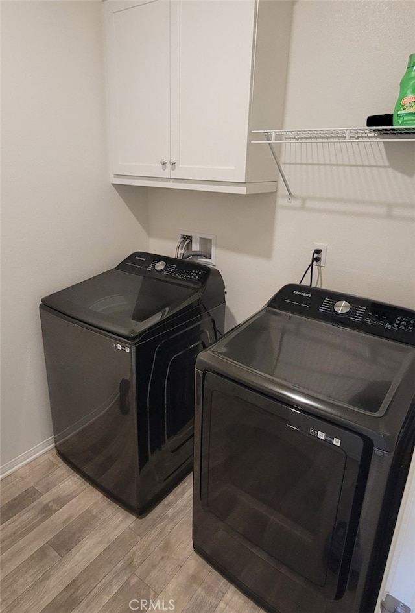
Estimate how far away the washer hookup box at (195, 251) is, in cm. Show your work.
Edge pixels: (176, 248), (215, 248)
Real size ≈ 21.6 cm
Size in pixels = 215 - 176 = 39 px
Focal length ≈ 390 px
Depth = focal length * real size / size in pixels = 390 * 21.6 / 39 = 216.0 cm
